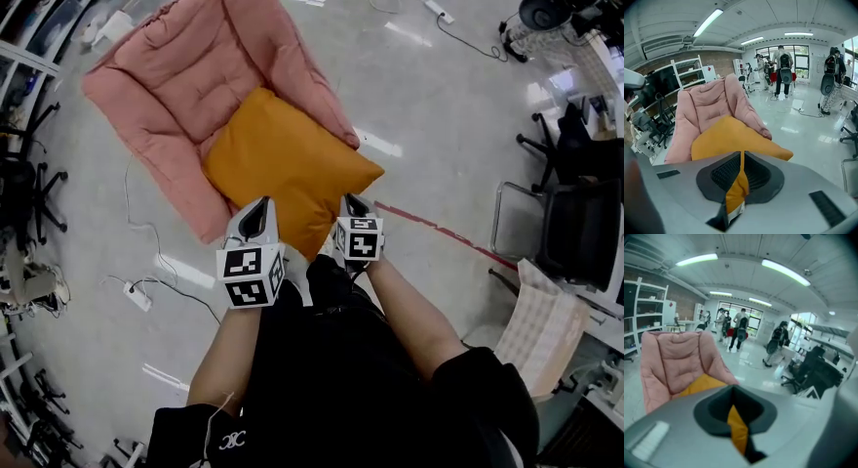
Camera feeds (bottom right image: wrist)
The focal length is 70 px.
How far away from the viewer does the surface at (673,386) sit?
[a] 0.2 m [b] 0.3 m

[b]

If you stretched a string from the surface at (676,336) straight to the cushion at pixel (697,384), how long would it be?
[a] 0.8 m [b] 0.2 m [c] 1.4 m [d] 0.4 m

[d]

Distance of the cushion at pixel (697,384) from the lens?
[a] 0.1 m [b] 0.4 m [c] 0.6 m [d] 0.2 m

[b]

For the surface at (690,330) and the surface at (772,313), whose distance to the camera is larger?
[a] the surface at (690,330) [b] the surface at (772,313)

[b]

Range to the surface at (731,334)?
[a] 2.8 m [b] 1.3 m [c] 5.8 m [d] 12.1 m

[a]

Checking: how far is the surface at (676,336) from my camera right now?
[a] 0.3 m [b] 0.2 m [c] 0.1 m [d] 0.4 m

[d]

Looking at this photo, is the surface at (683,317) or the surface at (759,378) farther from where the picture was taken?
[a] the surface at (759,378) [b] the surface at (683,317)

[b]

